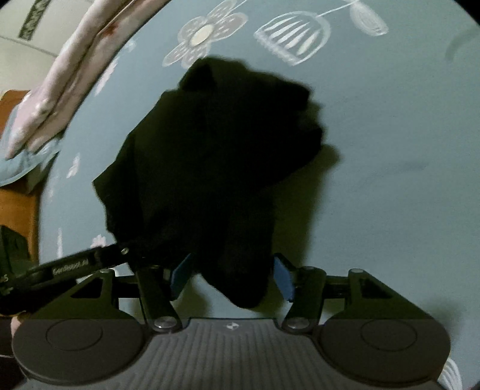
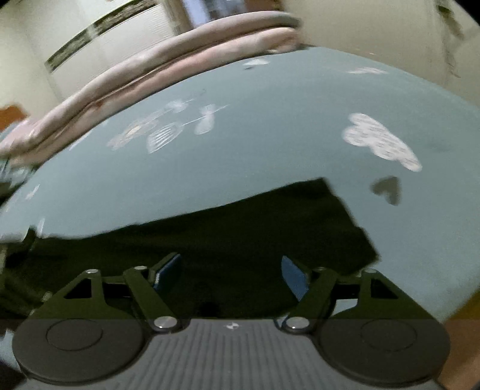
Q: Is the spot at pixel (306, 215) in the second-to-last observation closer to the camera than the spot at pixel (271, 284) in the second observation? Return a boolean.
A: False
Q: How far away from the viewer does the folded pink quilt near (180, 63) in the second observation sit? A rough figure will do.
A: 53 centimeters.
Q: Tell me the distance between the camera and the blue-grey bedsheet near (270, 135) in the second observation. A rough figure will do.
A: 25 centimeters.
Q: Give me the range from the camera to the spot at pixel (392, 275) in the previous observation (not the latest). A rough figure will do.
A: 14 centimeters.
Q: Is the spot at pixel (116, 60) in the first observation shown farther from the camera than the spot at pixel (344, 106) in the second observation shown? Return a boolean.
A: True
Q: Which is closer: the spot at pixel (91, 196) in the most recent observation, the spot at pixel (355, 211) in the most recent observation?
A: The spot at pixel (355, 211) in the most recent observation.
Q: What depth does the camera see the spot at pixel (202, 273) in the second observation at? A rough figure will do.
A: 15 centimeters.
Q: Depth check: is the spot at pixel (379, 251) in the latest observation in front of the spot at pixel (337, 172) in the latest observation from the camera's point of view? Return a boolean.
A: True
